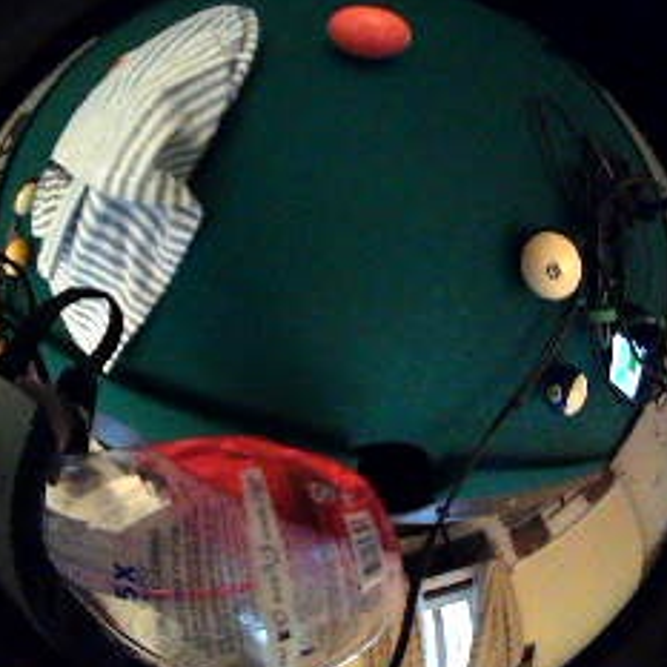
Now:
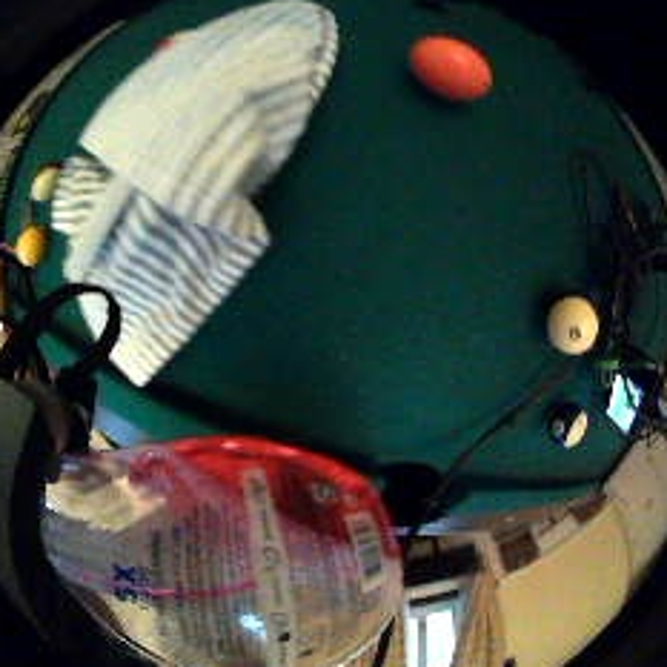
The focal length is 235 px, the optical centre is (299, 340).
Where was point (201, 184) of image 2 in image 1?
[128, 168]
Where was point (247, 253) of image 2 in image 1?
[187, 228]
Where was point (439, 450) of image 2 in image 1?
[429, 430]
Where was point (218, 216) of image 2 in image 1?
[143, 190]
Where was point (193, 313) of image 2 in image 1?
[145, 293]
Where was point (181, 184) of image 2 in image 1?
[114, 172]
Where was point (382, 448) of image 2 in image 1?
[364, 428]
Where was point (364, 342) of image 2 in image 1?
[323, 309]
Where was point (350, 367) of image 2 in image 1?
[312, 340]
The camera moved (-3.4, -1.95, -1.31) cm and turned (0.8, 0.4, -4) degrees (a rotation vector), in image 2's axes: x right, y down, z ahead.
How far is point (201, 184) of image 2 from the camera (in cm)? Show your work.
In image 1: (128, 168)
Lens distortion: too large to triangulate
Depth ~ 8.8 cm
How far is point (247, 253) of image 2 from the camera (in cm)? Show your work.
In image 1: (187, 228)
Lens distortion: too large to triangulate
Depth ~ 15.7 cm
